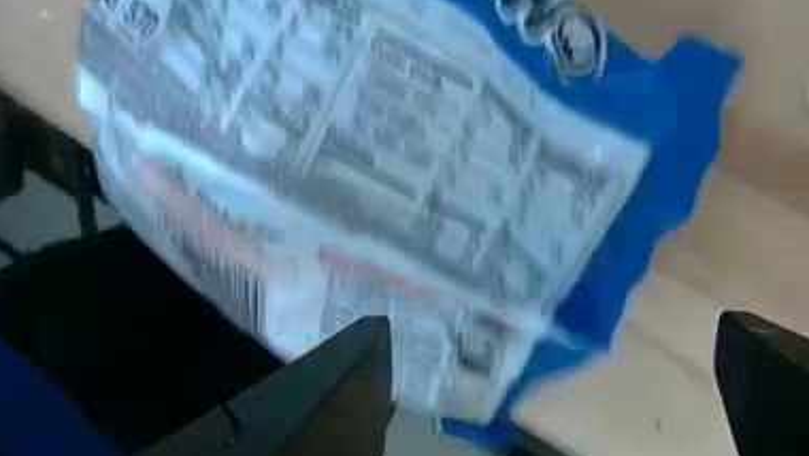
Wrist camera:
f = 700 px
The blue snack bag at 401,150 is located 1.7 inches from the end effector's fingertips.
